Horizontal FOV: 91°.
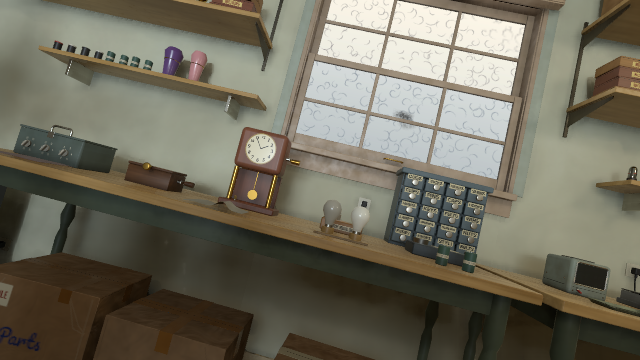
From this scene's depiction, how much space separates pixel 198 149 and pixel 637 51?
7.251 feet

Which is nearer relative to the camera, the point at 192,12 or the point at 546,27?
the point at 192,12

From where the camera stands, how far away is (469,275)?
0.846m

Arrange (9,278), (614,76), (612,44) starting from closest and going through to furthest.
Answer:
(9,278), (614,76), (612,44)

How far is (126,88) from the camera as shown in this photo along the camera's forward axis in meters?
1.647

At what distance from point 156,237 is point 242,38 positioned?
1.085m

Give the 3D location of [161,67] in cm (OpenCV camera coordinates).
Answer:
(-83.4, -59.2, 164.7)

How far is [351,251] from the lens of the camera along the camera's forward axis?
2.821 ft

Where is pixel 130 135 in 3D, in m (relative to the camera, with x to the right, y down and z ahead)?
(-0.982, -0.231, 1.622)

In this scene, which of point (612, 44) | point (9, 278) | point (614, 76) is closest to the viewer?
point (9, 278)

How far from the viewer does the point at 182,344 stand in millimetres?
1059

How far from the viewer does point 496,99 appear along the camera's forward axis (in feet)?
5.100

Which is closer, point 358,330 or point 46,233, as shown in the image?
point 358,330

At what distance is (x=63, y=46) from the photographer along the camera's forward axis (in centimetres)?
169.0

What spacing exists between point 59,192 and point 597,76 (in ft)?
7.174

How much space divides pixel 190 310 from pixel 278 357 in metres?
0.412

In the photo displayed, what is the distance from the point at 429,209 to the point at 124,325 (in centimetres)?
121.2

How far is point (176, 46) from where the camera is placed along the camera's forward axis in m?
1.653

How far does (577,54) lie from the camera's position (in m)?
1.533

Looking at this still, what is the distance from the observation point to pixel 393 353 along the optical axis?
1.454 m

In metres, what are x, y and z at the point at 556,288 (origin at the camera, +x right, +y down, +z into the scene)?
(0.840, 0.385, 1.111)

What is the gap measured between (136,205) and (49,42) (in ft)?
4.661

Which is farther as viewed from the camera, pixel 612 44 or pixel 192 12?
pixel 612 44
